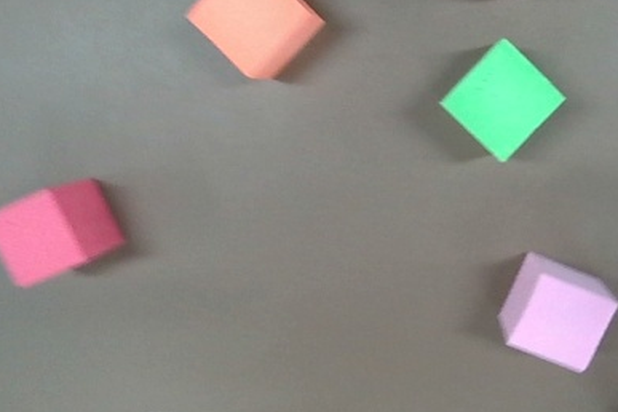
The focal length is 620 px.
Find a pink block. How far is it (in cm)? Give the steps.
Position in the image: (561, 313)
Edges: (509, 292), (602, 335)
Size in the image = √((602 - 509)² + (335 - 292)²) = 102 px
Physical size ≈ 7.7 cm
Distance = focal length · physical size / size in the image = 620 · 7.7 / 102 = 46.8 cm
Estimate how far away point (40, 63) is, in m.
0.496
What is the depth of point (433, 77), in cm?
48.4
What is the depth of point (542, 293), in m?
0.452
